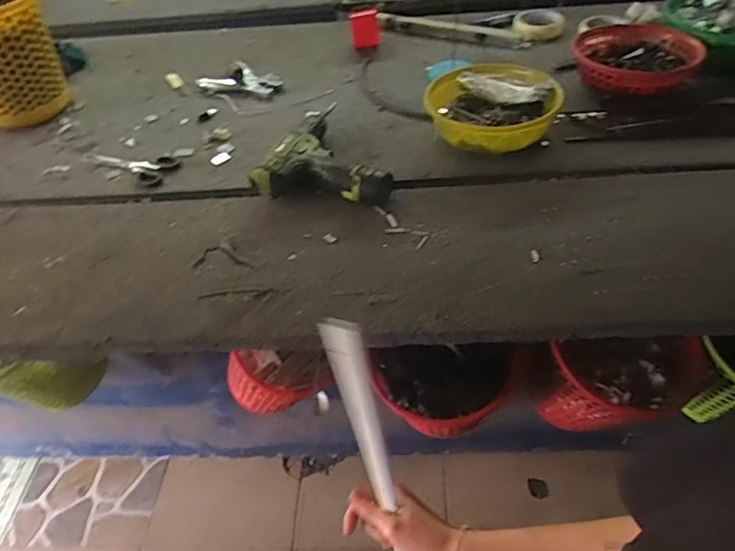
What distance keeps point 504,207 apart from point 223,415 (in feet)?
3.03

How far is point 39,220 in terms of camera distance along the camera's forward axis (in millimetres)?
751

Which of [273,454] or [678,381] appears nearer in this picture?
[678,381]

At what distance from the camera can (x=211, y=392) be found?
1264 millimetres

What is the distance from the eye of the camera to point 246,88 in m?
0.97

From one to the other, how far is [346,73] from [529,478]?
3.663ft

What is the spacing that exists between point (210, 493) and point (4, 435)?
1.799ft

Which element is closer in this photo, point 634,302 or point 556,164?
point 634,302

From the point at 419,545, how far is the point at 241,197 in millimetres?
496

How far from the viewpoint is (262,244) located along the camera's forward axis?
2.267 ft

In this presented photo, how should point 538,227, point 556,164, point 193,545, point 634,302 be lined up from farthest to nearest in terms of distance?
point 193,545, point 556,164, point 538,227, point 634,302

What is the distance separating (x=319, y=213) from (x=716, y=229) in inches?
19.16

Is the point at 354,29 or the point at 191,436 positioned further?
the point at 191,436

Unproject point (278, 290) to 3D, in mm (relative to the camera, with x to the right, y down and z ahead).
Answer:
(-106, 18, 640)

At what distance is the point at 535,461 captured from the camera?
1419 millimetres

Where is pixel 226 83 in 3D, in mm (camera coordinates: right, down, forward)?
(-256, -348, 972)

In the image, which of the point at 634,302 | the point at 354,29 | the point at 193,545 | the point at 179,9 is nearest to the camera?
the point at 634,302

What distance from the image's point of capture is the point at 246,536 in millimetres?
1403

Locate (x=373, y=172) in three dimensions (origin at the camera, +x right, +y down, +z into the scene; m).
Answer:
(0.008, -0.136, 0.710)

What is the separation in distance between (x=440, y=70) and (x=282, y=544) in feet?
3.93

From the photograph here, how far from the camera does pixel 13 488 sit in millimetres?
1570

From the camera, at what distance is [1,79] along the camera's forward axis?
85.1 cm

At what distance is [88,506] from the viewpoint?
60.26 inches
